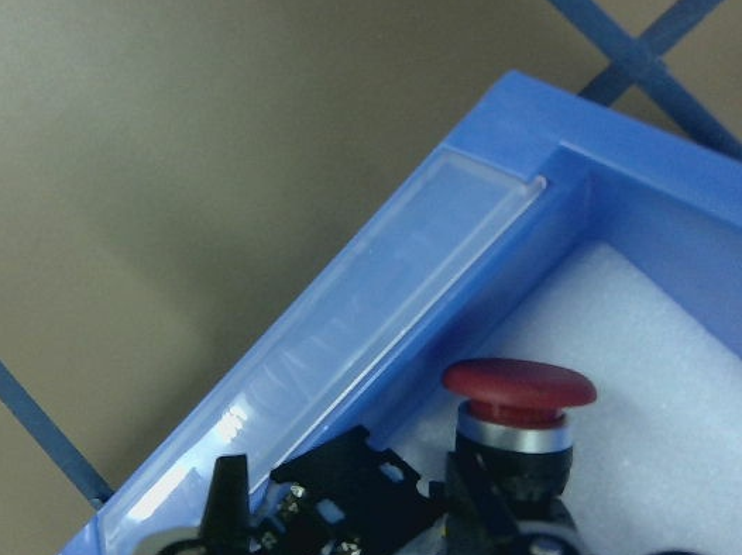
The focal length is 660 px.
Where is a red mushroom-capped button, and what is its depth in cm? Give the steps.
Location: (521, 393)
Edges: (445, 385), (591, 401)
Size in pixels = sqrt((591 - 445)^2 + (401 - 385)^2) = 147 px
Actual size ≈ 3.6 cm
Distance = focal length * actual size / size in pixels = 660 * 3.6 / 147 = 16.2 cm
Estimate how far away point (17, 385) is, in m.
0.251
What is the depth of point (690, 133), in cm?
21.6
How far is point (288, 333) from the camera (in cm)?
17.7
